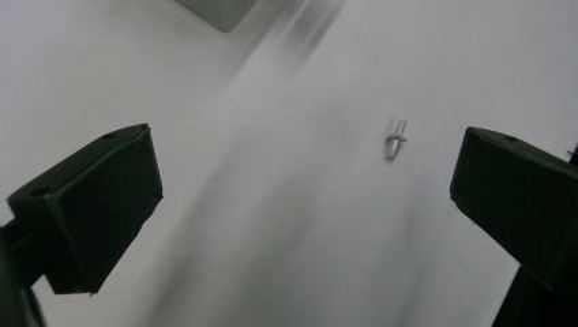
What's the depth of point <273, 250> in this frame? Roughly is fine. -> around 13 cm
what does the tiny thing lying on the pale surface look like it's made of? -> it looks like it's made of shiny silver metal.
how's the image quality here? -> dim and a bit grainy
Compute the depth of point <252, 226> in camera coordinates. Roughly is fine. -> around 13 cm
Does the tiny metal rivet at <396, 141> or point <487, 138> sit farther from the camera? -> the tiny metal rivet at <396, 141>
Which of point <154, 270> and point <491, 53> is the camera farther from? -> point <491, 53>
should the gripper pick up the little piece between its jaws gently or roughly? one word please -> gently
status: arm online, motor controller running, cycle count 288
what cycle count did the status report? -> the status reported a cycle count of 288.
